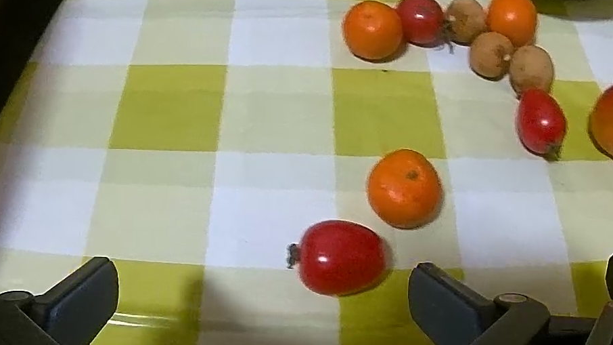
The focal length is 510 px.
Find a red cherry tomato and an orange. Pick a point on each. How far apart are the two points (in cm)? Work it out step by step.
Red cherry tomato: at (340, 255), depth ≈ 18.5 cm
Orange: at (404, 191), depth ≈ 19.9 cm
Gap across the image ≈ 3.6 cm
Depth gap = 19.9 - 18.5 = 1.4 cm
Total distance = √(gap across the image² + depth gap²) = √(3.6² + 1.4²) = 3.9 cm
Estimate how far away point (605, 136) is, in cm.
21.8
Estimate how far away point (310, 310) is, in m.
0.195
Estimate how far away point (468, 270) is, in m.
0.203
